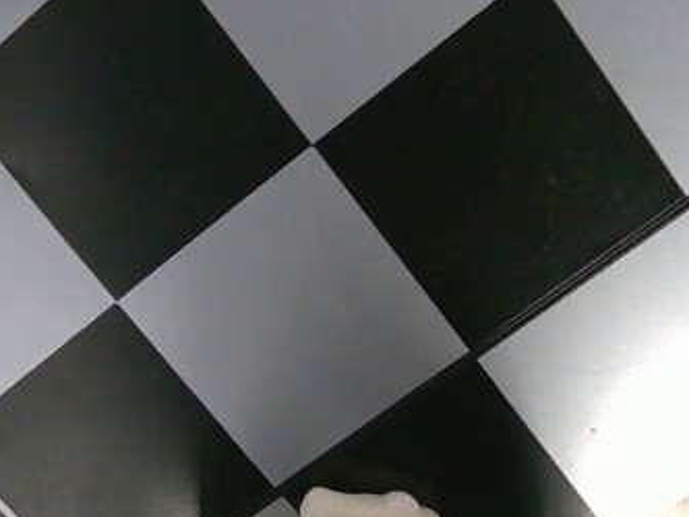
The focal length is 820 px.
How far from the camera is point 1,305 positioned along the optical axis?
0.10 meters

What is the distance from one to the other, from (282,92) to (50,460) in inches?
2.25

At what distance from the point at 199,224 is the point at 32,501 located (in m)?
0.04

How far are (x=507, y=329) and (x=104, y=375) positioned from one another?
52 millimetres

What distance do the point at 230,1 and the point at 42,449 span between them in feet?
0.20

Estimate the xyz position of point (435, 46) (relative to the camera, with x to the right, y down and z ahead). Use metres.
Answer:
(0.010, -0.024, 0.095)

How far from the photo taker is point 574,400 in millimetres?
101

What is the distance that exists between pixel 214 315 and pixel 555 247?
43 millimetres

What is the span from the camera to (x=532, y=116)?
9.5 centimetres

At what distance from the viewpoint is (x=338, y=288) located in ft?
0.33

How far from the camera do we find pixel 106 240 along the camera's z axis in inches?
3.99

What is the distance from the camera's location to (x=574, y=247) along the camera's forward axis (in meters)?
0.10

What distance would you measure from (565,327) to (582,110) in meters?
0.03

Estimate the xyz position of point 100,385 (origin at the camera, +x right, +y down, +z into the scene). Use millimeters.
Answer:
(-32, 17, 105)

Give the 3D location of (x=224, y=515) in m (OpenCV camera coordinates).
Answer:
(-0.016, 0.035, 0.107)

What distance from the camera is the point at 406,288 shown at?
3.93 inches

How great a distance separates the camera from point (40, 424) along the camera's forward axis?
0.348ft

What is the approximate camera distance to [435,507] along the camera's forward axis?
0.342 feet
